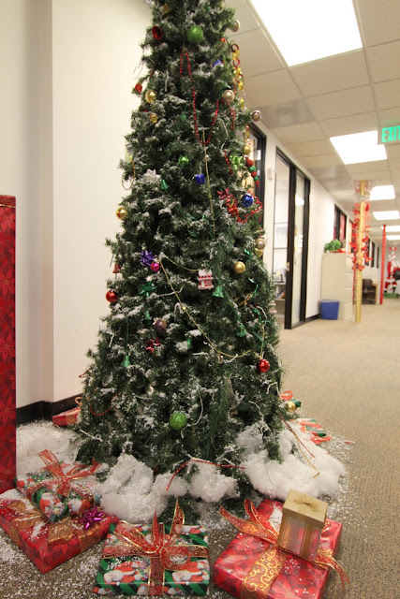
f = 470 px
The camera is separated from the wrapped gift at (272, 561) by 5 ft.
Going straight from the gift with santa wrapping paper at (155, 559) to the drop ceiling tile at (332, 73) covers 13 ft.
Seen from the camera, of the gold ribbon bow at (271, 553) and the drop ceiling tile at (332, 73) the further one is the drop ceiling tile.
Between the surface at (124, 331) and the gift with santa wrapping paper at (155, 559), the object deeper in the scene is the surface at (124, 331).
The camera sees the surface at (163, 109) at a depth of 6 ft.
